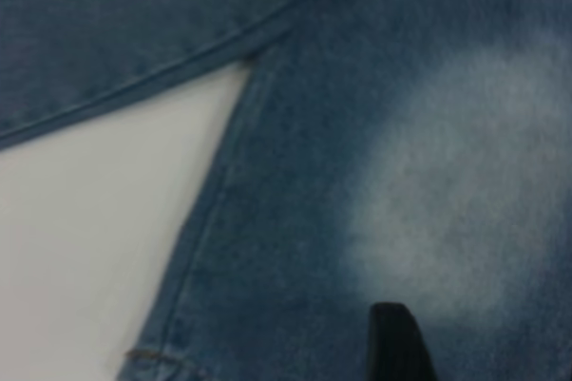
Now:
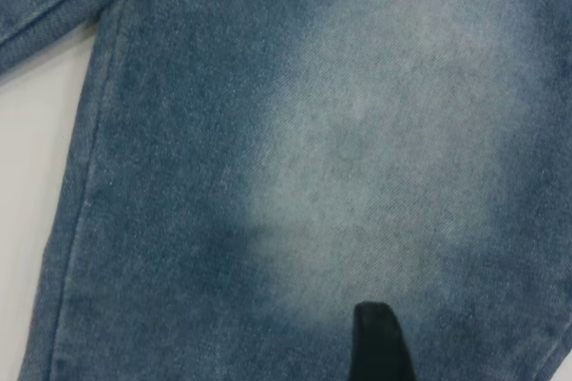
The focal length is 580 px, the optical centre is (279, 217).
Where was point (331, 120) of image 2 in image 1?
[426, 158]
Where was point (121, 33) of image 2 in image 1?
[271, 70]
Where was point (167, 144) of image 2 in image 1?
[292, 159]
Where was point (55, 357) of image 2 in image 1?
[175, 316]
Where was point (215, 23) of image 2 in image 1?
[343, 71]
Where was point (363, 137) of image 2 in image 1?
[451, 175]
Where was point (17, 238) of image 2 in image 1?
[160, 216]
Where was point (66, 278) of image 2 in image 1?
[195, 253]
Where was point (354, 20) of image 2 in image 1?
[454, 84]
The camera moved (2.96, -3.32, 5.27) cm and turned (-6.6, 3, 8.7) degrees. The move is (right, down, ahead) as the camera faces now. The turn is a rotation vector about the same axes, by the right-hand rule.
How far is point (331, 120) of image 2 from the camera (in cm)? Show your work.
Match in image 1: (426, 158)
Lens distortion: small
Corrected for the turn = (426, 158) rotated by (6.6, -3, -8.7) degrees = (381, 71)
Parallax in x = 381 − 331 = 50 px
Pixels from centre = 381 − 279 = 102 px
Depth = (focal length × move right − pixels from centre × move ahead) ÷ parallax = (580 × 2.96 − 102 × 5.27) ÷ 50 = (1716.8 − 537.54) ÷ 50 = 1179.26 ÷ 50 = 23.6 cm
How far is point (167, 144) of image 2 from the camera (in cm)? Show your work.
Match in image 1: (292, 159)
Lens distortion: small
Corrected for the turn = (292, 159) rotated by (6.6, -3, -8.7) degrees = (247, 92)
Parallax in x = 247 − 167 = 80 px
Pixels from centre = 247 − 279 = -32 px
Depth = (focal length × move right − pixels from centre × move ahead) ÷ parallax = (580 × 2.96 − (-32) × 5.27) ÷ 80 = (1716.8 − (-168.64)) ÷ 80 = 1885.44 ÷ 80 = 23.6 cm
